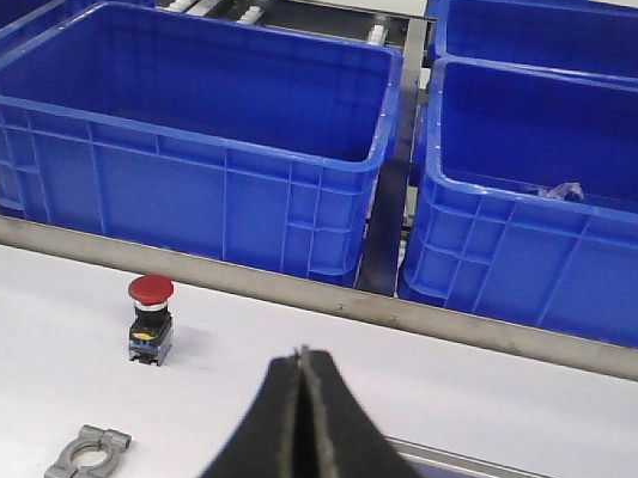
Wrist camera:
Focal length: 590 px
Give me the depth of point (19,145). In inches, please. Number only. 23.2
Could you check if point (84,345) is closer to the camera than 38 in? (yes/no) yes
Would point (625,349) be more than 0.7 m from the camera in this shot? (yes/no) no
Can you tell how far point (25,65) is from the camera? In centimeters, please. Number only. 65.3
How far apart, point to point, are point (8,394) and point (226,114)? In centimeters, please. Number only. 50.5
